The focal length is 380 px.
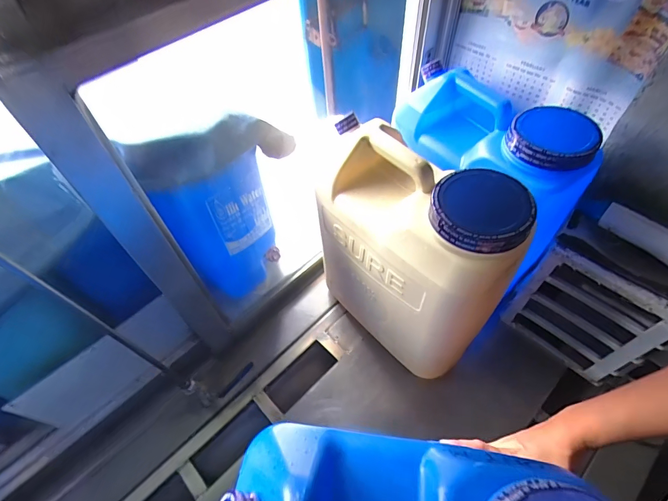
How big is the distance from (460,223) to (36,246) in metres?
0.576

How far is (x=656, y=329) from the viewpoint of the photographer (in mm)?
557

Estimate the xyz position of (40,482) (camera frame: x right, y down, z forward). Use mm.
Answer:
(-500, 396, 648)

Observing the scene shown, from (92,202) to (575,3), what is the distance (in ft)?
2.270

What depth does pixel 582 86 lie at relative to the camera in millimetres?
595

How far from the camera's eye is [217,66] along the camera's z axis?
1460 millimetres

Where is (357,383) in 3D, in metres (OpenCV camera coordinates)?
(0.047, 0.263, 0.753)

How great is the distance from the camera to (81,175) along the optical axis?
0.376 metres

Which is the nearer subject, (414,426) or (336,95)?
(414,426)

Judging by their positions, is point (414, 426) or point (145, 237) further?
point (414, 426)

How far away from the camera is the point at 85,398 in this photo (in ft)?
2.216

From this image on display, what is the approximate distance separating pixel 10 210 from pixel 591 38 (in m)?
0.848

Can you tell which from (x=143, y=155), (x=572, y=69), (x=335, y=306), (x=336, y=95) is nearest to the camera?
(x=143, y=155)

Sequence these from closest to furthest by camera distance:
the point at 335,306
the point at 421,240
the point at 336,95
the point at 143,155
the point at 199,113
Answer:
the point at 421,240
the point at 143,155
the point at 335,306
the point at 336,95
the point at 199,113

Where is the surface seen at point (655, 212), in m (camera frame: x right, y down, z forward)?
(0.506, -0.059, 0.597)

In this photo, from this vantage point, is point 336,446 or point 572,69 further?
point 572,69

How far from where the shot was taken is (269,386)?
0.762m

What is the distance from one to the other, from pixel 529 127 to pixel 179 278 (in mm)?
560

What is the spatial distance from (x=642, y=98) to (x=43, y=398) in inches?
39.09

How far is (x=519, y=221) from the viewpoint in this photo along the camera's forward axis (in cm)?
41.7

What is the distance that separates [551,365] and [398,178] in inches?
20.10

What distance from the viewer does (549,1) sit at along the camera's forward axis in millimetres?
569

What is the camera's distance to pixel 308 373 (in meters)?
0.780
